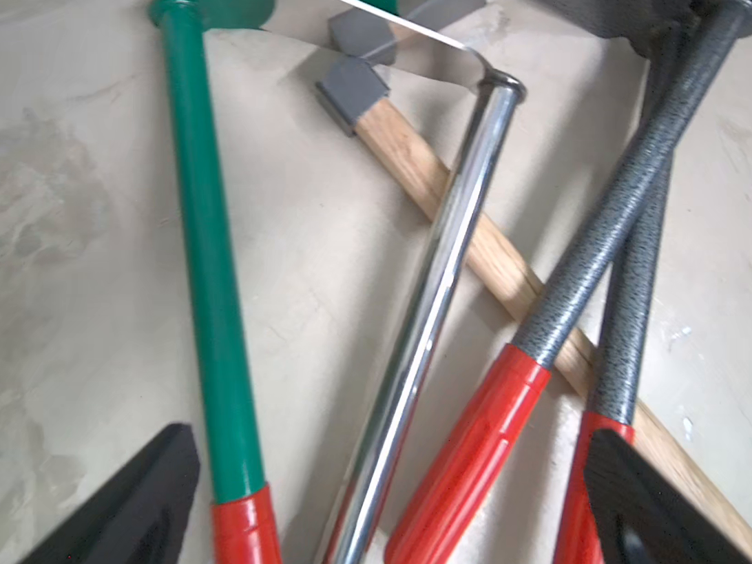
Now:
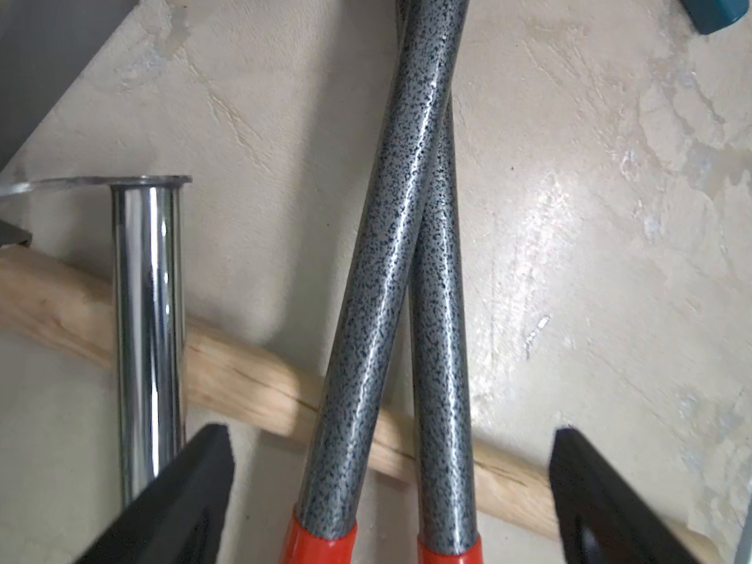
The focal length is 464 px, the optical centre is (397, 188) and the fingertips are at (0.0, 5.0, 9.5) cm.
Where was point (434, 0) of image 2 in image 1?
[695, 65]
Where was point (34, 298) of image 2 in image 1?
[400, 131]
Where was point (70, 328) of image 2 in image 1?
[413, 159]
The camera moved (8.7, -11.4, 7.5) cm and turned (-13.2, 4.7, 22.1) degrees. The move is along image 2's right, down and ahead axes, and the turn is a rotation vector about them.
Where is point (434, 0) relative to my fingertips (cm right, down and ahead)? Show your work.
Same point in image 1: (695, 65)
Lens distortion: small
With the camera's turn undone = (695, 65) rotated by (13.2, -4.7, -22.1) degrees = (584, -157)
Shift in y = -157 − 0 = -157 px
Pixels from centre = -157 − 188 = -345 px
Depth = (focal length × move down − pixels from centre × move ahead) / shift = (464 × (-11.4) − (-345) × 7.5) / (-157) = (-5289.6 − (-2587.5)) / (-157) = -2702.1 / (-157) = 17.2 cm
Right of the camera ≈ 1.4 cm
Down from the camera ≈ -6.6 cm
From the fingertips = (right, down, depth) − fingertips = (1.4, -6.6, 17.2) − (0.0, 5.0, 9.5) = (1.4, -11.6, 7.7) cm
Would closing now pinch that exact spot? no
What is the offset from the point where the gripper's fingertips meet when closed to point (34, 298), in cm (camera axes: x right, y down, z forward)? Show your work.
Same point in image 1: (400, 131)
Lens distortion: small
With the camera's turn undone = (400, 131) rotated by (13.2, -4.7, -22.1) degrees = (317, 30)
Shift in x = 317 − 34 = 283 px
Pixels from centre = 317 − 397 = -80 px
Depth = (focal length × move right − pixels from centre × move ahead) / shift = (464 × 8.7 − (-80) × 7.5) / 283 = (4036.8 − (-600)) / 283 = 4636.8 / 283 = 16.4 cm
Right of the camera ≈ -12.9 cm
Down from the camera ≈ 3.7 cm
From the fingertips = (right, down, depth) − fingertips = (-12.9, 3.7, 16.4) − (0.0, 5.0, 9.5) = (-12.9, -1.3, 6.9) cm
Would closing now pinch that exact spot? no
